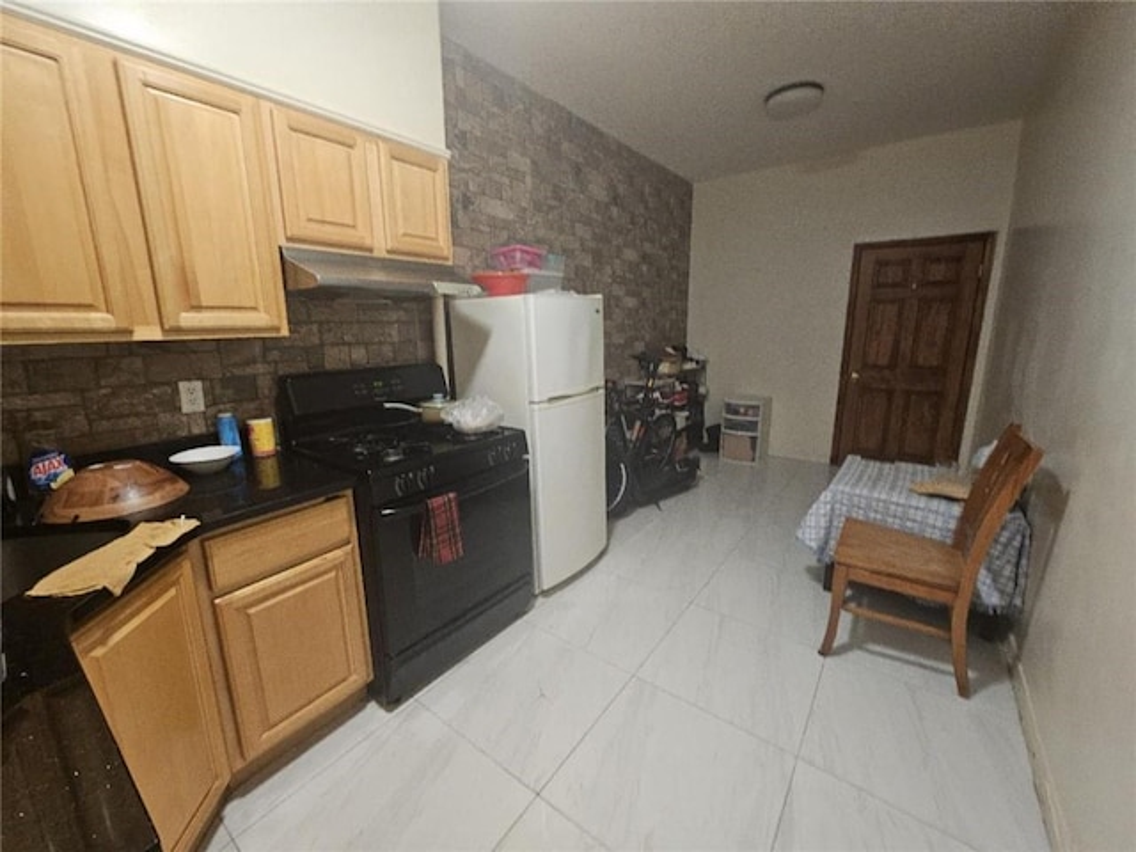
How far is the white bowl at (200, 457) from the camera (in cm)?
155.4
